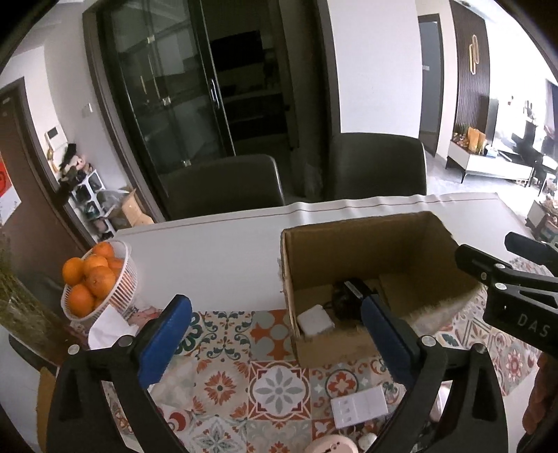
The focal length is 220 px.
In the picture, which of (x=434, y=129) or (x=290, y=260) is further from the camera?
(x=434, y=129)

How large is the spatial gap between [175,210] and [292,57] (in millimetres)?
1221

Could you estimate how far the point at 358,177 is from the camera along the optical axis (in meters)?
0.687

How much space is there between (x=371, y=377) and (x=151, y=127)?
5.710ft

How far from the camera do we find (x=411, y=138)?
60.6cm

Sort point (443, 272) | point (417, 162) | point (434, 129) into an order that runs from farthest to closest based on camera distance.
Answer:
point (434, 129), point (417, 162), point (443, 272)

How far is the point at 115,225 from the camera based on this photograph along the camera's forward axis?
144.9 centimetres

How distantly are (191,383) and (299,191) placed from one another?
5.460ft

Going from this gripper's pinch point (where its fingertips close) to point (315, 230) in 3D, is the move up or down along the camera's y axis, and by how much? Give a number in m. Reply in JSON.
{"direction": "up", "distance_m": 0.043}

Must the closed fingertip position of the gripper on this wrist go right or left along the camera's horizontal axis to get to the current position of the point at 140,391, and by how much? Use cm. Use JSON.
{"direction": "left", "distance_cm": 4.2}

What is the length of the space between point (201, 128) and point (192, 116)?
106 mm

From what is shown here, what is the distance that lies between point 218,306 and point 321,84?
140.4cm

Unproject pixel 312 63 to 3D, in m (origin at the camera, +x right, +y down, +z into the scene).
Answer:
(0.232, -1.124, 1.043)

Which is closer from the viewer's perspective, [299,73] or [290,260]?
[290,260]

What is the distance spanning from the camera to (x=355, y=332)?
16.7cm

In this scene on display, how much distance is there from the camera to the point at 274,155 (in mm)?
2505

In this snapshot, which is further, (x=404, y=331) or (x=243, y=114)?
(x=243, y=114)

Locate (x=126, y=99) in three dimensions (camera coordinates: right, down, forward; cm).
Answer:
(-106.6, -97.7, 100.1)

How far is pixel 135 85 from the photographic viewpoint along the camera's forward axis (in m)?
0.958

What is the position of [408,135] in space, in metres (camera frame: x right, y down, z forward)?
(0.921, -0.710, 1.167)

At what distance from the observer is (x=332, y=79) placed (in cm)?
94.5

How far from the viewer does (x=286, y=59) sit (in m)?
1.050

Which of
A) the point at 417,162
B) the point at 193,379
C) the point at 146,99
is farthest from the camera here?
the point at 146,99

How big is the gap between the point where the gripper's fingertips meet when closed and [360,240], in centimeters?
20.3

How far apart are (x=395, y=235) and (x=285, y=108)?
4.494ft

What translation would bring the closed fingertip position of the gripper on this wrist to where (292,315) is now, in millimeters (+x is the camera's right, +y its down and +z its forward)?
(16, 42, 67)

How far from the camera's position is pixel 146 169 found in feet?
4.696
